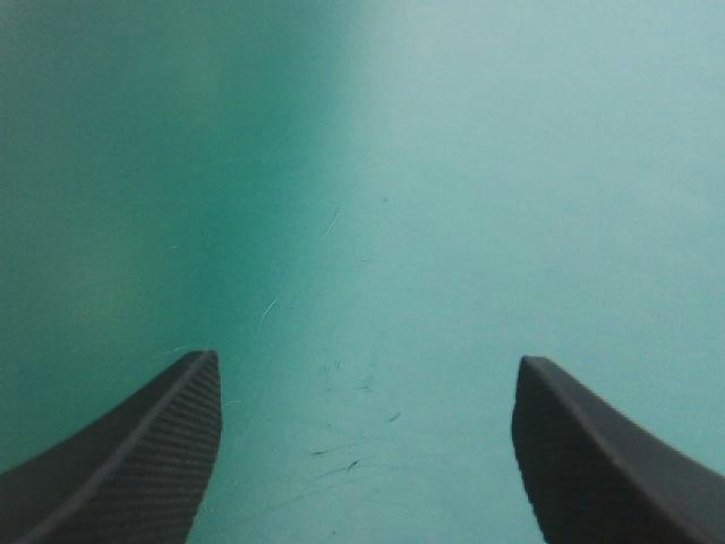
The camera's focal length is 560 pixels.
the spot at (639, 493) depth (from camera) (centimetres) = 7.2
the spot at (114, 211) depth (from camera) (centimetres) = 40.1
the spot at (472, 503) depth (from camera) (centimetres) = 28.1
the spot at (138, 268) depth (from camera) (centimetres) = 37.1
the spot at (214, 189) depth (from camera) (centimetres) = 41.2
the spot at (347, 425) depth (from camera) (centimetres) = 30.6
